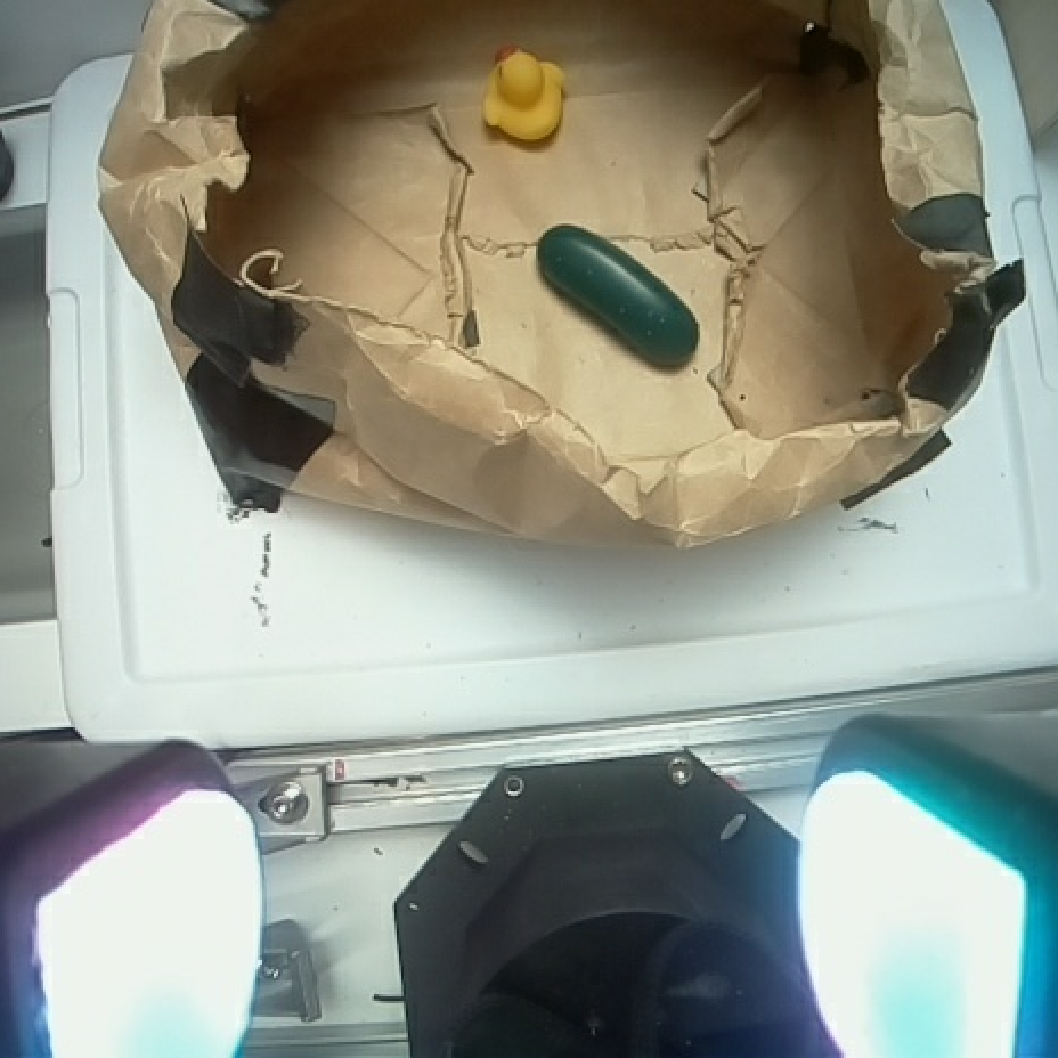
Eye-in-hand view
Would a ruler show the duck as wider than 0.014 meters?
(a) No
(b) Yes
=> b
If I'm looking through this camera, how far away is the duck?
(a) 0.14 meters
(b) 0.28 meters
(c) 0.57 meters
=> b
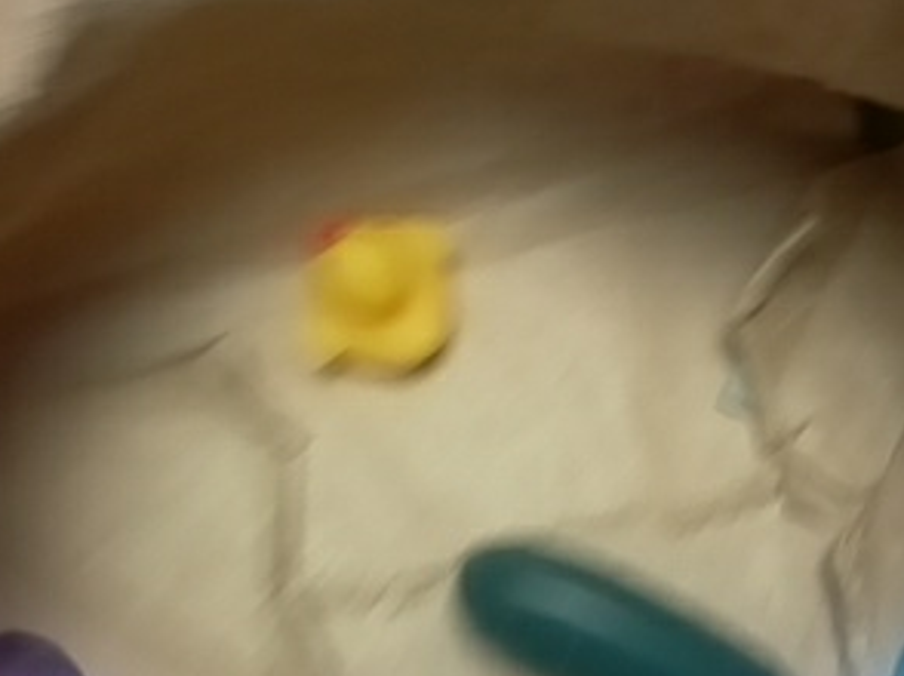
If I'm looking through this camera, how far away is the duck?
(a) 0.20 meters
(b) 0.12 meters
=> a
